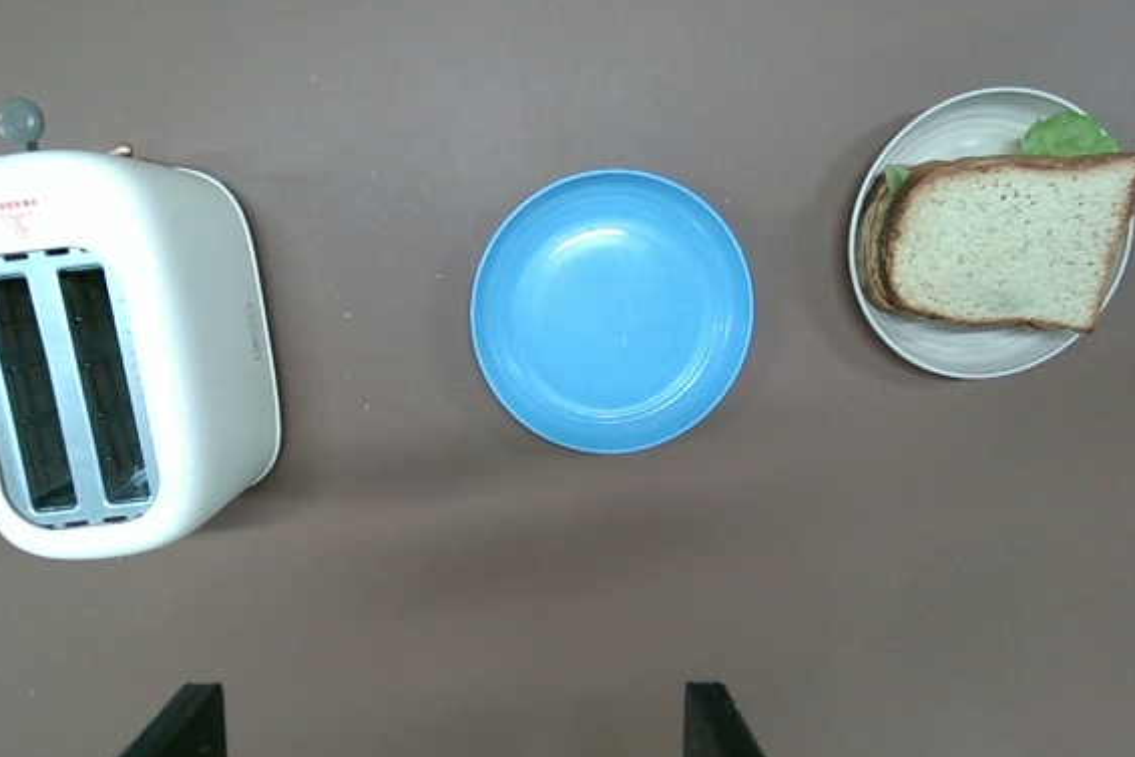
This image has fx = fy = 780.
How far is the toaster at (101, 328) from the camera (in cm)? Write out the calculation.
Actual size ~ 21.5 cm
Endpoints: (66, 151), (145, 548)
Size in pixels = sqrt((145 - 66)**2 + (548 - 151)**2) = 405 px
Distance = focal length * actual size / size in pixels = 780 * 21.5 / 405 = 41.4 cm
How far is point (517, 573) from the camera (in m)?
0.606
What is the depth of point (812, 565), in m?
0.605
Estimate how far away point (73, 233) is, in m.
0.399
